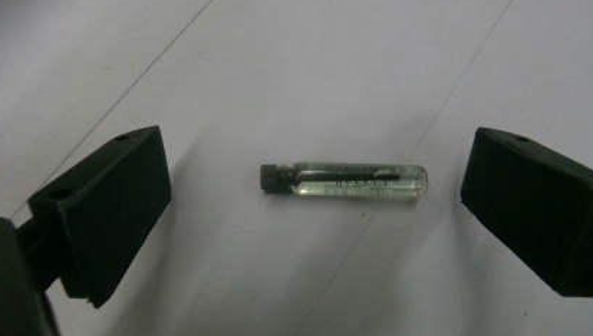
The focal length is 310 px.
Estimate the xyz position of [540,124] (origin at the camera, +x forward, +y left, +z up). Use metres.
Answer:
(0.113, -0.089, 0.016)

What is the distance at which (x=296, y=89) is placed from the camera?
0.111 meters

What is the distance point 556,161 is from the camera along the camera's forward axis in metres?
0.066

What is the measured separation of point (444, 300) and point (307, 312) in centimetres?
4.4

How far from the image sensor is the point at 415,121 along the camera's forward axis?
0.363 ft

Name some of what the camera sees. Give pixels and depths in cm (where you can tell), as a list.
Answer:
- white table (315,65): 11.3 cm
- small glass vial (343,181)

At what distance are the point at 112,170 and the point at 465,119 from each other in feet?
0.366

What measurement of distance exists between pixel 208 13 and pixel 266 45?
0.025m

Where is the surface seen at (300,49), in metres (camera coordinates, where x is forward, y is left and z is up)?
(0.114, -0.002, 0.043)

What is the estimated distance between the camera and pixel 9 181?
99 mm

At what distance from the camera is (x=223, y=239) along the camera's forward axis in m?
0.099

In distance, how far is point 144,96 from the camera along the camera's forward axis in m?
0.107

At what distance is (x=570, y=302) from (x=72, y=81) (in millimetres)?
182

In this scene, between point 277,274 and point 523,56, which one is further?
point 523,56

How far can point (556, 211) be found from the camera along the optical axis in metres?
0.064

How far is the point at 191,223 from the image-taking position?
0.326 ft

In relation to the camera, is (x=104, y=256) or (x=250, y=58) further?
(x=250, y=58)

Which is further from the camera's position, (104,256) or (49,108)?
(49,108)
